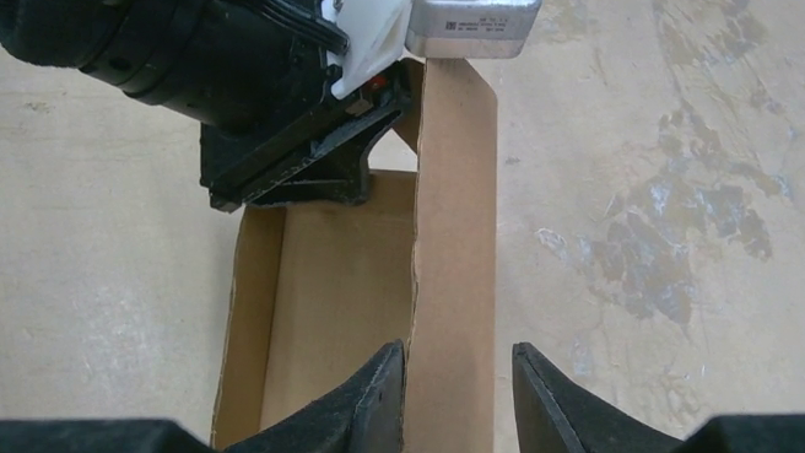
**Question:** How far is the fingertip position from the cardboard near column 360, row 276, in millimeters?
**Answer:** 190 millimeters

